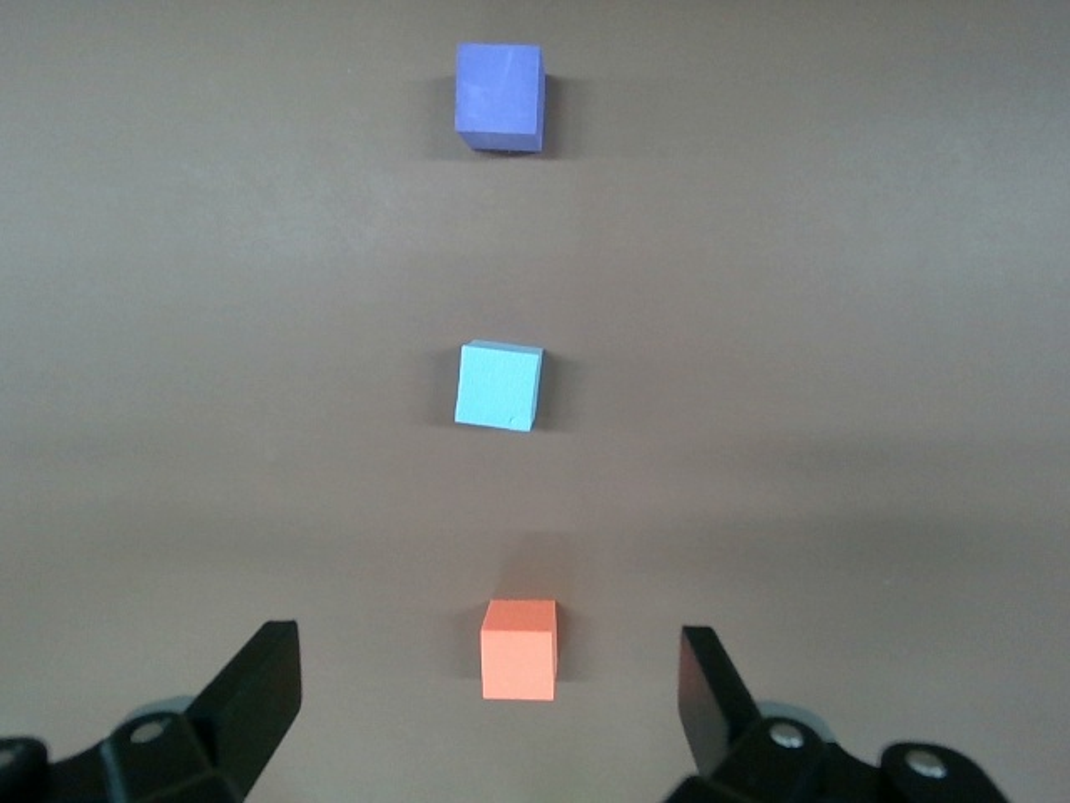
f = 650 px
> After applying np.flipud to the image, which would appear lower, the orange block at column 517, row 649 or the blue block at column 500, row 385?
the blue block
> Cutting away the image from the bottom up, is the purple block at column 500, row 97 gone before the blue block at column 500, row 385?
no
